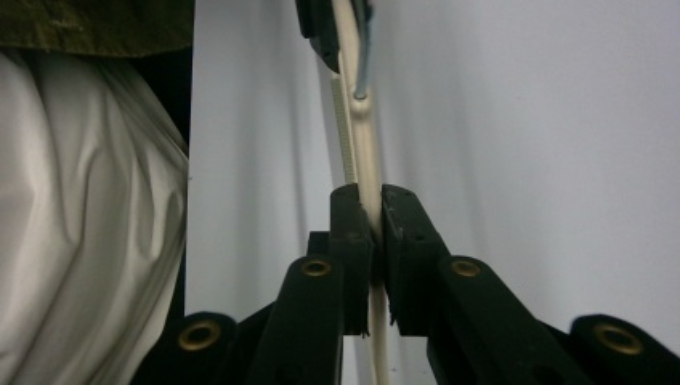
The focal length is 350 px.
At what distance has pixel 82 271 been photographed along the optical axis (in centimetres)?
20.8

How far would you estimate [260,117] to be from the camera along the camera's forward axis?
23.3 centimetres

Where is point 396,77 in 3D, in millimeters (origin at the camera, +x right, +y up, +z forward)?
(39, 78, 239)

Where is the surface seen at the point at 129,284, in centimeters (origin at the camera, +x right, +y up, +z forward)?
(-13.9, -6.1, 23.0)

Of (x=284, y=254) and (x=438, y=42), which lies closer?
(x=284, y=254)

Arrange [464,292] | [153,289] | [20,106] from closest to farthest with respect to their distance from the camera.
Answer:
[464,292] < [20,106] < [153,289]

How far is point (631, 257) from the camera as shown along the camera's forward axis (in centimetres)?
21.1

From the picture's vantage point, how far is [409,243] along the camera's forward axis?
0.07m

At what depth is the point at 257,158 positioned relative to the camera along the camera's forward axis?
22.6 centimetres

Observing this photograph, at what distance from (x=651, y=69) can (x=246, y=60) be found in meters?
0.28

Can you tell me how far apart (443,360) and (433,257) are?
0.02m

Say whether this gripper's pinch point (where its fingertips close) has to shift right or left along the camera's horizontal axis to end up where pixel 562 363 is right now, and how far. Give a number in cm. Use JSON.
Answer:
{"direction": "right", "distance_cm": 2.2}

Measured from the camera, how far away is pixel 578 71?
0.24m

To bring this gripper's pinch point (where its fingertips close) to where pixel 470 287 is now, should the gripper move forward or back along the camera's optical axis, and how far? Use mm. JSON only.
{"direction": "back", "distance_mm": 49}

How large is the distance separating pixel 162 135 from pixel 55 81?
74 millimetres

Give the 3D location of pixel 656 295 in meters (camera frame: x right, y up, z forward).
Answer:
(0.189, -0.062, 0.206)

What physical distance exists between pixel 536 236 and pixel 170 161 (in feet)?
0.86

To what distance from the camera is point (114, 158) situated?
9.30 inches

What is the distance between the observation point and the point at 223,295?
0.21 meters

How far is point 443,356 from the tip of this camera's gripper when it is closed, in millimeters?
51

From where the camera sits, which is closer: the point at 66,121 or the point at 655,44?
the point at 66,121

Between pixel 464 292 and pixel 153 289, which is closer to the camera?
pixel 464 292

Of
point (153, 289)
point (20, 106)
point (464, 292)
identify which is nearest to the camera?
point (464, 292)

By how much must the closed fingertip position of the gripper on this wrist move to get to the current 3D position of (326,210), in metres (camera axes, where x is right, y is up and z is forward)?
(-0.017, -0.005, 0.106)

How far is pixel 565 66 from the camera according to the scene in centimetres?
24.1

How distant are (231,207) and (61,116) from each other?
0.12m

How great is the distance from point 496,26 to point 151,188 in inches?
10.81
